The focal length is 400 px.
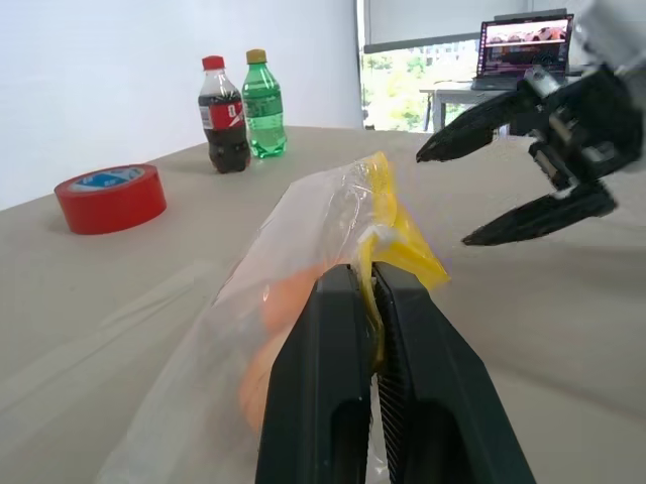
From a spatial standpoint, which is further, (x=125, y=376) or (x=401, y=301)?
(x=125, y=376)

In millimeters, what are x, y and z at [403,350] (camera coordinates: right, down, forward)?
(13, 18, 66)

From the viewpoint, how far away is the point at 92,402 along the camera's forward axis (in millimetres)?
215

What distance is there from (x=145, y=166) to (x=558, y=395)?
0.496 metres

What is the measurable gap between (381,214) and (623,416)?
0.144m

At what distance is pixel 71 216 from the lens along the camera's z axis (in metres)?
0.444

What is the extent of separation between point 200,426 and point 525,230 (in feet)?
0.681

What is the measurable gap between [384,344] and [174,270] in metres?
0.302

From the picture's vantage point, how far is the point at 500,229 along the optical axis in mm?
240

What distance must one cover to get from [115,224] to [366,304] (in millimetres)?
440

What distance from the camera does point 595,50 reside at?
0.206 m

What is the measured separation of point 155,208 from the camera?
0.477 metres

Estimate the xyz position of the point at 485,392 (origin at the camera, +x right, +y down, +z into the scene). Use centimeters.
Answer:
(2.5, 2.3, 6.2)

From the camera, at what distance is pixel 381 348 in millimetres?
75

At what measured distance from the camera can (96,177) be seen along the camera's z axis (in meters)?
0.491

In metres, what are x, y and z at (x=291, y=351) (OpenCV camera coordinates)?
(-0.006, 0.018, 0.068)

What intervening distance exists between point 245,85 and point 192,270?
0.368 meters

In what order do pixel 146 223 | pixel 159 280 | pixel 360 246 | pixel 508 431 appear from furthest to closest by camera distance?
pixel 146 223 > pixel 159 280 > pixel 360 246 > pixel 508 431

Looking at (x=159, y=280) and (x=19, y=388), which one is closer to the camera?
(x=19, y=388)

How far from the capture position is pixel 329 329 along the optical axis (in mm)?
68

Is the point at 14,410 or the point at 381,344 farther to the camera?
the point at 14,410

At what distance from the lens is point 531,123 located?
9.50 inches

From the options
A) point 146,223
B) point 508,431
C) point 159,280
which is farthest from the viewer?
point 146,223
